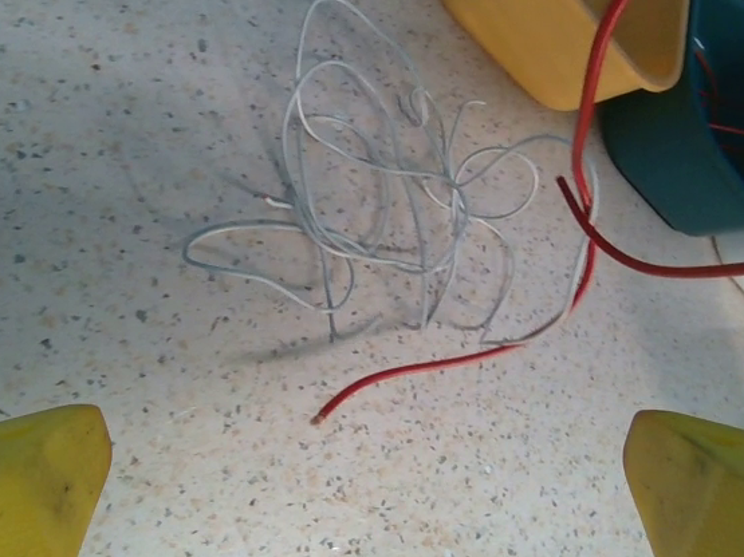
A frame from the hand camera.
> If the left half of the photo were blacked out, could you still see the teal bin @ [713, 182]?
yes
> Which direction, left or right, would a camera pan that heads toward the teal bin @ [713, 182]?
right
